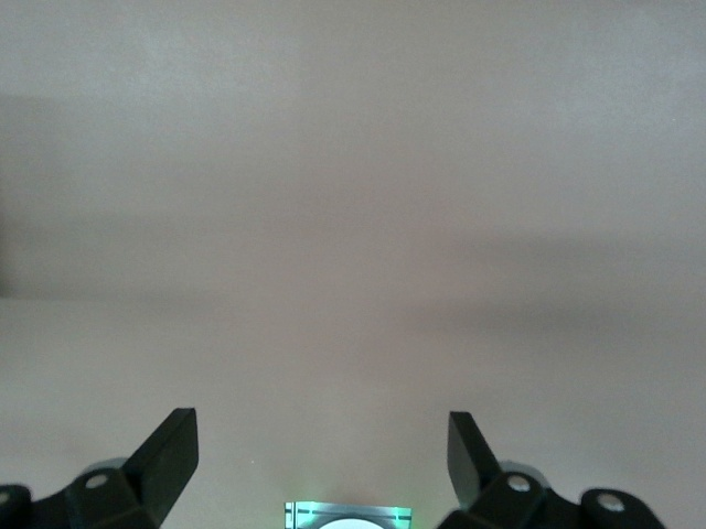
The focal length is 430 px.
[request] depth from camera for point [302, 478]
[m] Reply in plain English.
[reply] Its depth is about 0.633 m.
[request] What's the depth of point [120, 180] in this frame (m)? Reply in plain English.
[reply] Estimated at 0.517 m.
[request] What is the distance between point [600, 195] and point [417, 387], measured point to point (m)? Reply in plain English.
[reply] I'd say 0.335 m.
